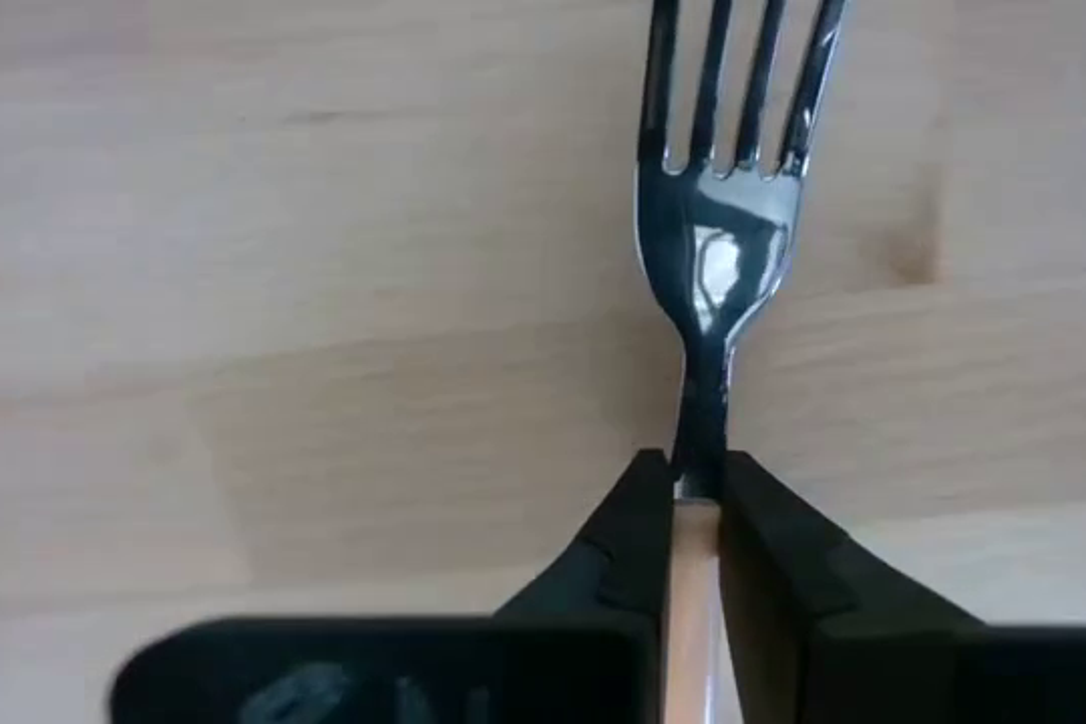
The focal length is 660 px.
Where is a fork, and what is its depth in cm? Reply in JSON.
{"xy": [714, 214], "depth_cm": 8.9}
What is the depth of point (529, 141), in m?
0.100
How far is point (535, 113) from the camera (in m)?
0.099
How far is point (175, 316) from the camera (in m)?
0.109
